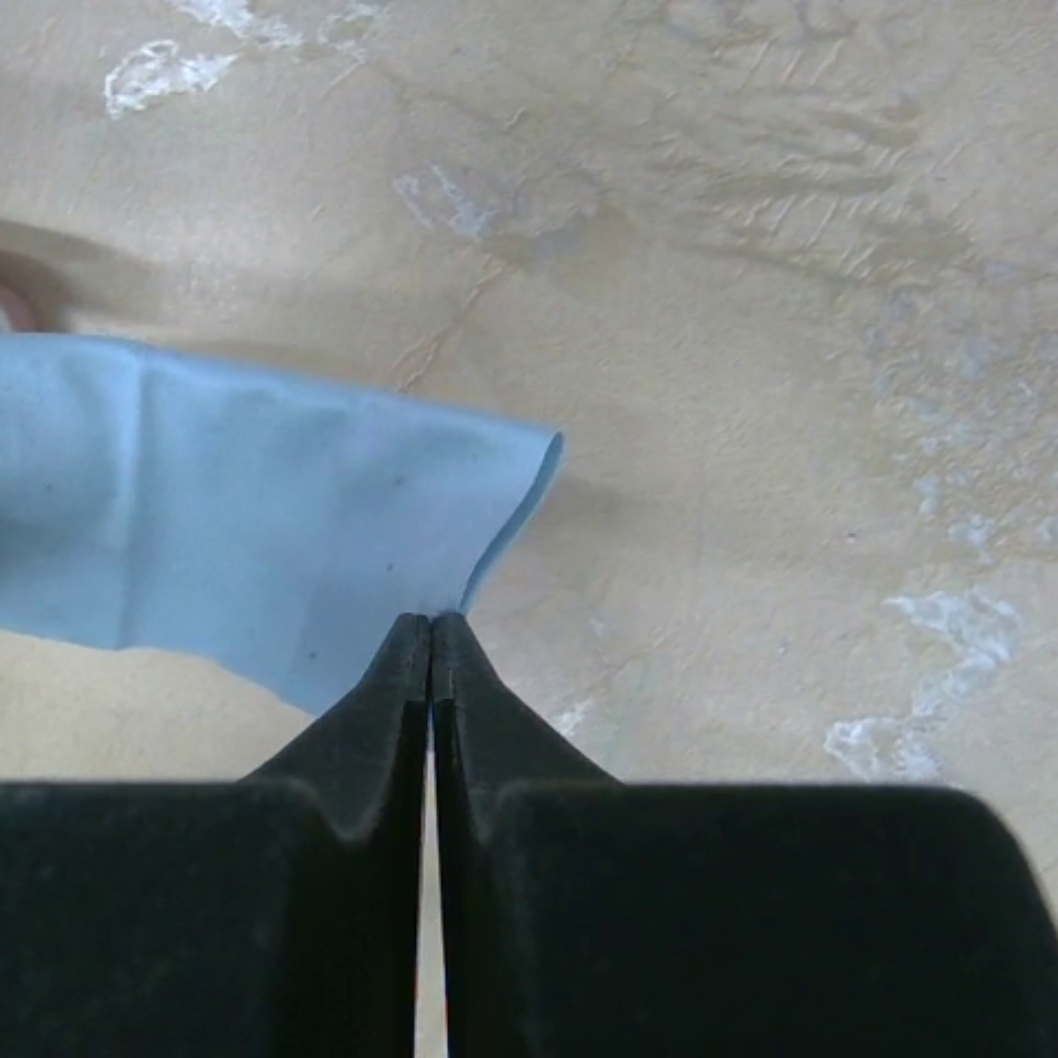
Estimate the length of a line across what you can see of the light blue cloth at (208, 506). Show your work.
Actual span ≈ 6.1 cm
Edges: (175, 649), (241, 366)
Apparent span = √((241 − 175)² + (649 − 366)²) = 291 px
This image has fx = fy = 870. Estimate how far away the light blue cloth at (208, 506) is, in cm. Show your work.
Distance from the camera = focal length × actual span / apparent span = 870 × 6.1 / 291 = 18.2 cm
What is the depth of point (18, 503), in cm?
17.1
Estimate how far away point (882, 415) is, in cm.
20.0
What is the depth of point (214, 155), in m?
0.206
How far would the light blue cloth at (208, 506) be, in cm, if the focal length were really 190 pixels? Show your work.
Distance from the camera = focal length × actual span / apparent span = 190 × 6.1 / 291 = 4.0 cm
